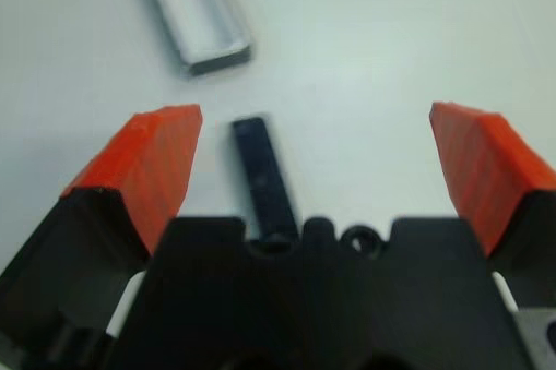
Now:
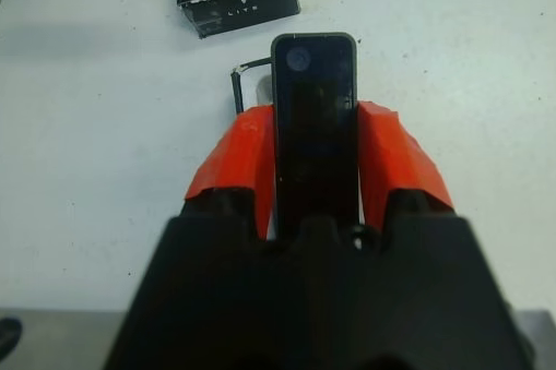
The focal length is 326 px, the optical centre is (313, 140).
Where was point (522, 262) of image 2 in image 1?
[320, 44]
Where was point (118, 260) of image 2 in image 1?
[67, 66]
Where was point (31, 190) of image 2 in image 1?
out of view
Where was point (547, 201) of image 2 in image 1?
[330, 15]
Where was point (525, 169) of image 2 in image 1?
[318, 0]
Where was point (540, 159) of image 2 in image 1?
out of view
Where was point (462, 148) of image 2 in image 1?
out of view
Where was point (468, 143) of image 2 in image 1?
out of view
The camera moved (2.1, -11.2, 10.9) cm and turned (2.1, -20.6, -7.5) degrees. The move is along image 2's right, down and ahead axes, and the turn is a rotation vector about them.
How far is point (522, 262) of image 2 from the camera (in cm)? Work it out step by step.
Same point in image 1: (320, 44)
Lens distortion: small
Without the rotation = (320, 44) rotated by (-2.1, 20.6, 7.5) degrees = (456, 59)
Disparity in y = 59 - 262 = -203 px
Pixels from centre = 59 - 140 = -81 px
Depth = (focal length * move down - pixels from centre * move ahead) / disparity = (326 * (-11.2) - (-81) * 10.9) / (-203) = (-3651.2 - (-882.9)) / (-203) = -2768.3 / (-203) = 13.6 cm
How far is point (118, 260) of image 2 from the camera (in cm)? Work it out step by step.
Same point in image 1: (67, 66)
Lens distortion: small
Without the rotation = (67, 66) rotated by (-2.1, 20.6, 7.5) degrees = (226, 70)
Disparity in y = 70 - 260 = -190 px
Pixels from centre = 70 - 140 = -70 px
Depth = (focal length * move down - pixels from centre * move ahead) / disparity = (326 * (-11.2) - (-70) * 10.9) / (-190) = (-3651.2 - (-763)) / (-190) = -2888.2 / (-190) = 15.2 cm
